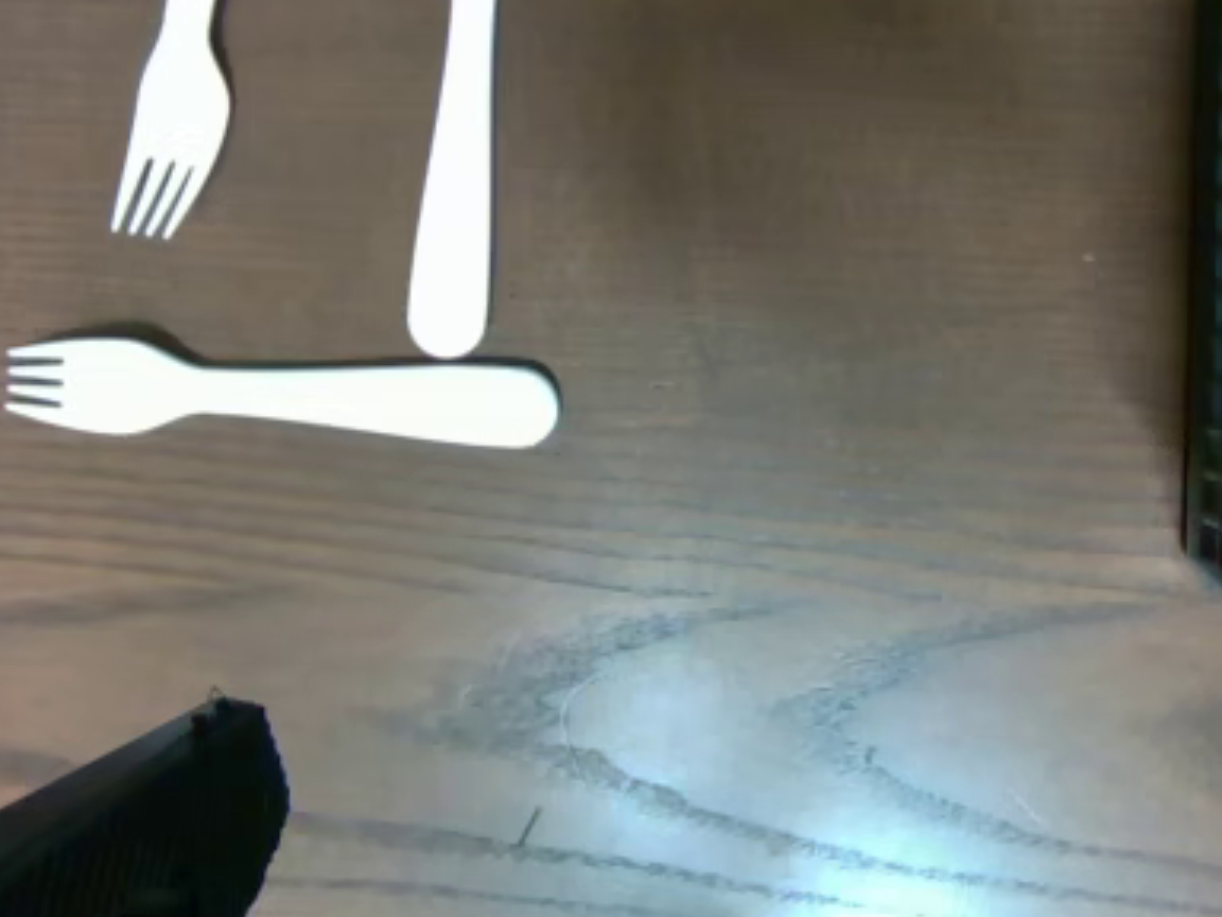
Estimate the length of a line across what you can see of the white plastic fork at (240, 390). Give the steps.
Real size ≈ 16.0 cm
Edge pixels: (7, 383), (557, 401)
Size in the image = √((557 - 7)² + (401 - 383)²) = 550 px
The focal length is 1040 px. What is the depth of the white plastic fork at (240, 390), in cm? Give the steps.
Depth = focal length × real size / size in the image = 1040 × 16.0 / 550 = 30.3 cm
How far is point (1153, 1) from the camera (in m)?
0.292
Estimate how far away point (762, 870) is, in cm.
29.9
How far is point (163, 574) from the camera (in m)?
0.298
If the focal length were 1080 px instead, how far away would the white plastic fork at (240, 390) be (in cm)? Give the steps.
Depth = focal length × real size / size in the image = 1080 × 16.0 / 550 = 31.4 cm
